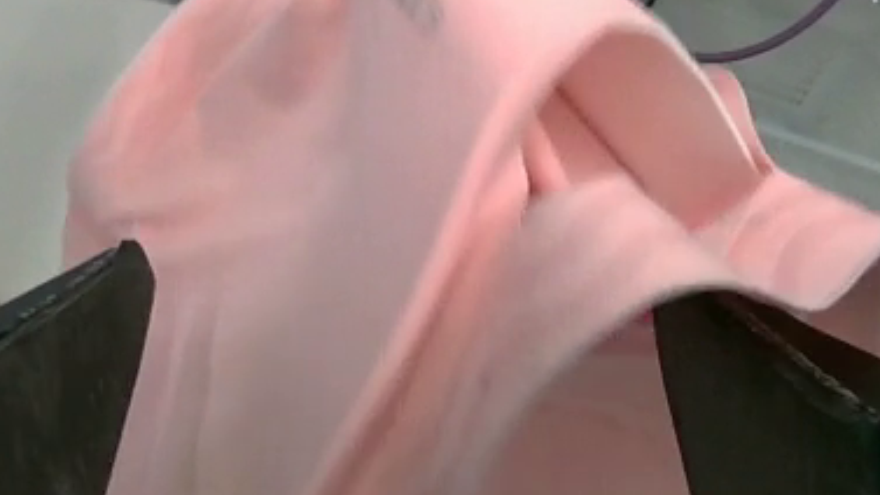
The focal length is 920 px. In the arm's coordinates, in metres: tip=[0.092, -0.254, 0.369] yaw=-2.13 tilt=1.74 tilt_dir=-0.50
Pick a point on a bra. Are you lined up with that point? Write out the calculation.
Bra: pixel (440, 225)
Going straight down, the gripper lands: below the picture
Gap right in the picture: about -0.005 m
Gap up in the picture: about -0.022 m (measured in the arm's xy plane; from this camera angle, the point appears above the landing spot)
Picture right, in the arm's axes = (cos(yaw), sin(yaw)) = (cos(-2.13), sin(-2.13)) = (-0.531, -0.848)
Picture up, in the arm's axes = (-sin(yaw), cos(yaw)) = (0.848, -0.531)
Move = gap right * picture right + gap up * picture up = -0.005 * (-0.531, -0.848) + (-0.022) * (0.848, -0.531) = (-0.016, 0.016) m
Target = tip + move = (0.092, -0.254) + (-0.016, 0.016) = (0.076, -0.238) m
Distance to move = sqrt((-0.016)^2 + 0.016^2) = 0.023 m
Lined up (within 0.02 m)? 0.023 >= 0.02, so no
